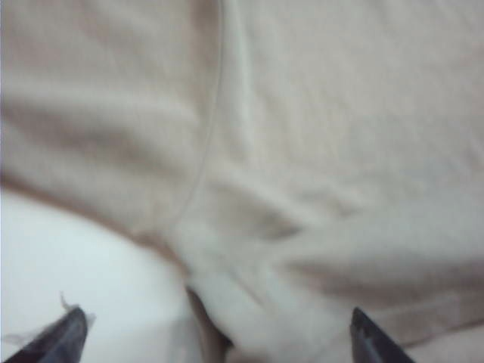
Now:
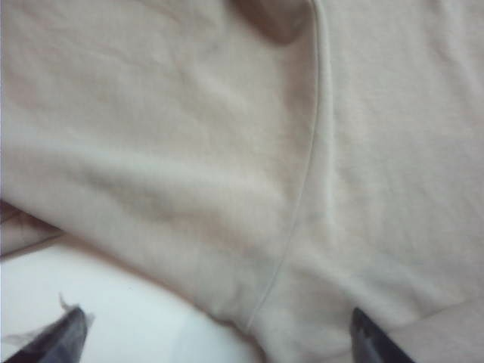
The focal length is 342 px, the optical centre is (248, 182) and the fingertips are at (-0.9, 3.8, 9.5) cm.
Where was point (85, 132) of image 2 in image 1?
out of view
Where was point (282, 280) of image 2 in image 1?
[198, 197]
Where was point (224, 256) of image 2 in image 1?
[141, 178]
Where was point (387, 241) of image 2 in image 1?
[308, 154]
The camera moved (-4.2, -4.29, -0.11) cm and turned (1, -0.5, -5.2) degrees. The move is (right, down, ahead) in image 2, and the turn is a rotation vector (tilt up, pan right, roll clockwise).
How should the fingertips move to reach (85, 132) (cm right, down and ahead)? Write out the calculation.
Match in image 1: out of view, so can't triangulate
Depth ~ 17.6 cm
Right of the camera = (x - centre x) * depth / focal length = (85 - 248) * 17.6 / 342 = -8.4 cm
Down from the camera = (y - centre y) * depth / focal length = (132 - 182) * 17.6 / 342 = -2.6 cm
From the fingertips = (right, down, depth) - fingertips = (-8.4, -2.6, 17.6) - (-0.9, 3.8, 9.5) = (-7.5, -6.4, 8.1) cm
If I closed now, would that point be between the fingertips? no
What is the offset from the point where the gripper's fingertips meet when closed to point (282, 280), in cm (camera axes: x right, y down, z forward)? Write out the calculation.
Match in image 1: (198, 197)
Lens distortion: small
Without the rotation = (198, 197) rotated by (-1, 0.5, 5.2) degrees = (200, 198)
Parallax in x = 200 - 282 = -82 px
Pixels from centre = 200 - 248 = -48 px
Depth = (focal length * move right - pixels from centre * move ahead) / parallax = (342 * (-4.2) - (-48) * (-0.11)) / (-82) = (-1436.4 - 5.28) / (-82) = -1441.68 / (-82) = 17.6 cm
Right of the camera = (x - centre x) * depth / focal length = (282 - 248) * 17.6 / 342 = 1.7 cm
Down from the camera = (y - centre y) * depth / focal length = (280 - 182) * 17.6 / 342 = 5.0 cm
From the fingertips = (right, down, depth) - fingertips = (1.7, 5.0, 17.6) - (-0.9, 3.8, 9.5) = (2.6, 1.2, 8.1) cm
If I closed now, would that point be between the fingertips? no
